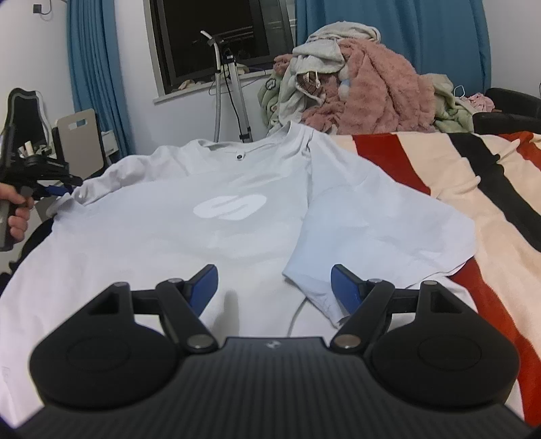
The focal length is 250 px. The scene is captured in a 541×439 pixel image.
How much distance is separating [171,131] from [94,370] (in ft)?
5.841

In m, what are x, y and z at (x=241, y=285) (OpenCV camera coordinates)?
(-0.026, 0.060, 0.191)

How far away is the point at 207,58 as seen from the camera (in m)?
1.457

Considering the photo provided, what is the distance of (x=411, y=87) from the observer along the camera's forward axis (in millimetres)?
840

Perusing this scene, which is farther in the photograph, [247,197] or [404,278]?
[247,197]

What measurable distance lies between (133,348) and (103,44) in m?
2.049

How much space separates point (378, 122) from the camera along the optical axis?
2.766 ft

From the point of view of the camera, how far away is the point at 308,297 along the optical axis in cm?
17.1

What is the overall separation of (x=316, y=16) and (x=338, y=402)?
1.618 metres

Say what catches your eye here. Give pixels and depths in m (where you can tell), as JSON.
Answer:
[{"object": "dark window", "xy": [216, 37]}, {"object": "striped blanket", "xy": [473, 176], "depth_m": 0.310}]

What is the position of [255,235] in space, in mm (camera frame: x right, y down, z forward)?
(-19, 26, 252)

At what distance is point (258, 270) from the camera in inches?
8.00

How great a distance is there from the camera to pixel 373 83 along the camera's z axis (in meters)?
0.826

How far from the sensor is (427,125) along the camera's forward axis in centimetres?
89.0

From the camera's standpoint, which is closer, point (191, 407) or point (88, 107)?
point (191, 407)

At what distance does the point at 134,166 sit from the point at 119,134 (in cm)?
145.3

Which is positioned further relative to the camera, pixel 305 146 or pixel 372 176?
pixel 305 146

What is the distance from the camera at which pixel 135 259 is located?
24.3 centimetres
